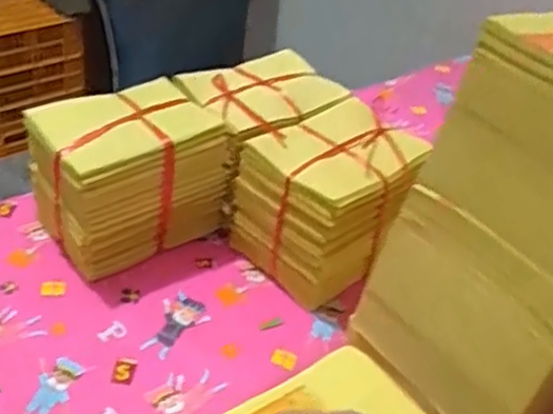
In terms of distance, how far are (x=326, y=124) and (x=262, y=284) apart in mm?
179

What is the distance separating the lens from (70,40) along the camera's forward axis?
1.858 meters

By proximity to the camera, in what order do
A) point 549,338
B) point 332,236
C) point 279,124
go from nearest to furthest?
point 549,338
point 332,236
point 279,124

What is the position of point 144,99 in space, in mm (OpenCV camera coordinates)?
(-129, -106, 721)

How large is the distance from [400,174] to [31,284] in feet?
1.170

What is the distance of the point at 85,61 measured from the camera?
6.174 ft

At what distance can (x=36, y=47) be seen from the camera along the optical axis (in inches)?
71.84

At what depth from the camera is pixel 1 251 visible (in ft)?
2.345

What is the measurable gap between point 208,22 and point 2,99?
67.8 cm

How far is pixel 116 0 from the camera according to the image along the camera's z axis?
140.0cm

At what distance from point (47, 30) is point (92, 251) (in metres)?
1.440

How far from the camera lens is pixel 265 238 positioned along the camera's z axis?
0.713 m

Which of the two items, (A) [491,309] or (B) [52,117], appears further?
(B) [52,117]

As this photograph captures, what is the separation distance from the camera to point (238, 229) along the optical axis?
73.6 centimetres

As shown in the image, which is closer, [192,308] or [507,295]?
[507,295]

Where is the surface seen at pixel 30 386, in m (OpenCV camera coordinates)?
(-0.200, 0.146, 0.598)

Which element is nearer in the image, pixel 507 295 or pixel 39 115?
pixel 507 295

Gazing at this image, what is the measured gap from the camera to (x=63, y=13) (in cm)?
196.1

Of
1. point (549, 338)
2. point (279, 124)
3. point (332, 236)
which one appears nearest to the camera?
point (549, 338)

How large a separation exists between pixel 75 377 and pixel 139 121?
0.776 ft

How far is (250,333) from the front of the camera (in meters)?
0.681

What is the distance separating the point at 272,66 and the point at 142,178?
221mm

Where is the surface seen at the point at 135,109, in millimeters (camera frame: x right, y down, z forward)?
(-134, -93, 697)
